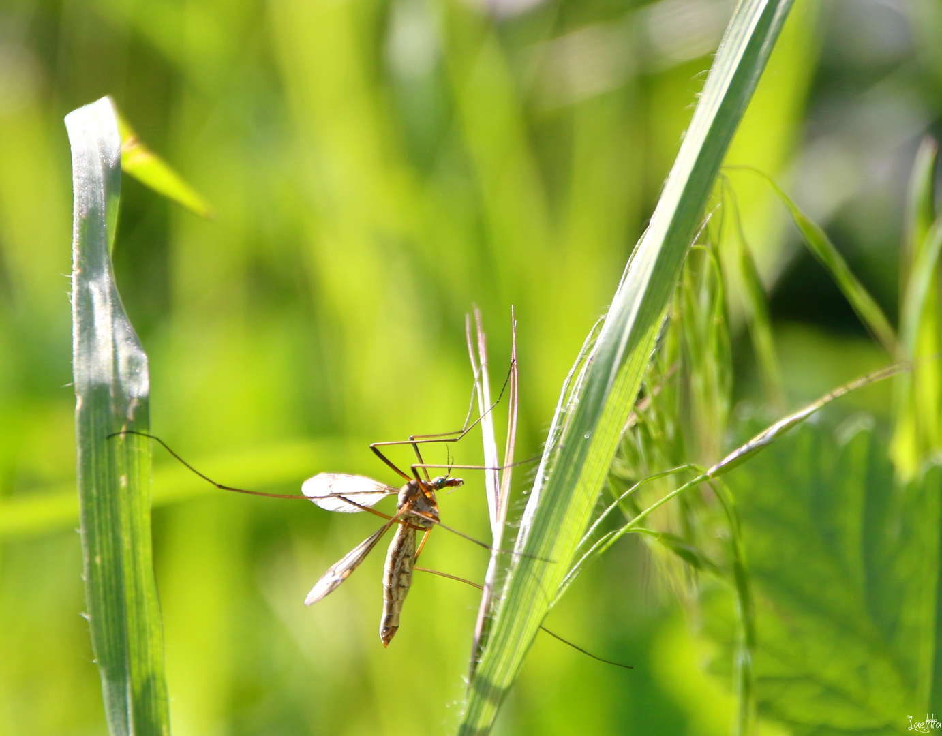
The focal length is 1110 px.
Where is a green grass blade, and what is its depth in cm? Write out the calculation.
Pixel: (836, 270)
Edge pixels: (748, 166), (897, 354)
Apparent size = √((897 - 748)² + (354 - 166)²) = 240 px
Actual size ≈ 2.5 cm
Depth = focal length · actual size / apparent size = 1110 · 2.5 / 240 = 11.6 cm
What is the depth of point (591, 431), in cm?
8.8
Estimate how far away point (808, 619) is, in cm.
11.0
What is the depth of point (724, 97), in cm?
8.7
